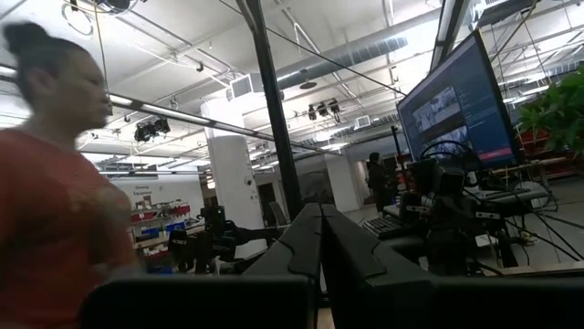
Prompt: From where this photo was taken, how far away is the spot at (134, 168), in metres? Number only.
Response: 5.50

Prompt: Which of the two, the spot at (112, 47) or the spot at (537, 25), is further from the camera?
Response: spot at (537, 25)

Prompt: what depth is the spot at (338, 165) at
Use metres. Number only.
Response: 5.57

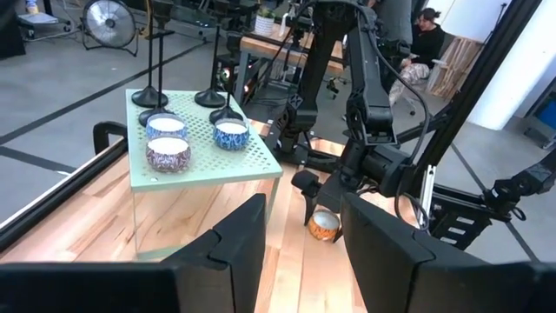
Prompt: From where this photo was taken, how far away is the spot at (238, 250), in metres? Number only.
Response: 0.06

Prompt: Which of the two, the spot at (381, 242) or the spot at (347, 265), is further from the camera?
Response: spot at (347, 265)

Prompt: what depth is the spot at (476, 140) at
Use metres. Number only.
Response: 3.72

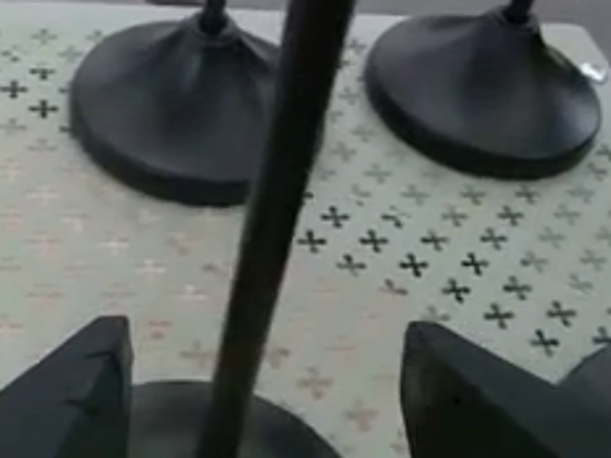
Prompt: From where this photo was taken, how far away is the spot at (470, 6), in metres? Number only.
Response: 2.33

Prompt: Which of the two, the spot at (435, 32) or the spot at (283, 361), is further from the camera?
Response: spot at (435, 32)

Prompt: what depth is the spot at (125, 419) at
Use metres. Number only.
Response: 0.10

